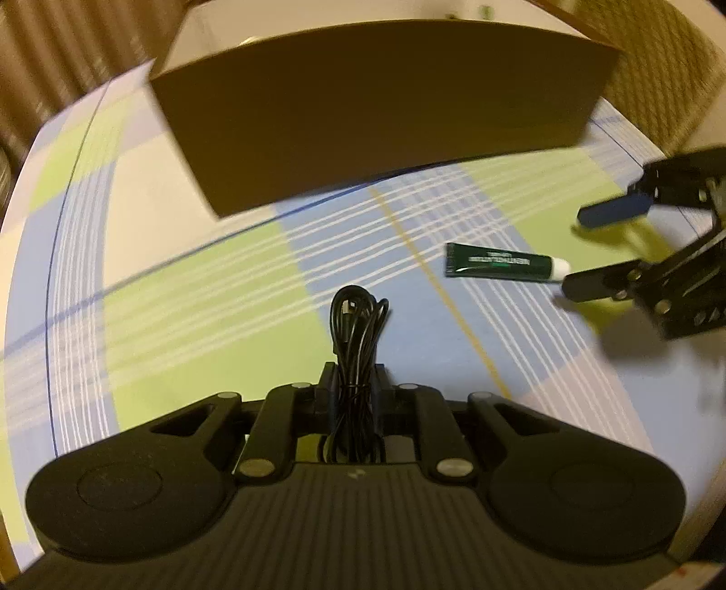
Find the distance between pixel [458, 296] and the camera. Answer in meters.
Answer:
0.197
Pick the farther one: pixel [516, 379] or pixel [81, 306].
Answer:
pixel [81, 306]
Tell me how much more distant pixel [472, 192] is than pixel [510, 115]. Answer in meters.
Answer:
0.037
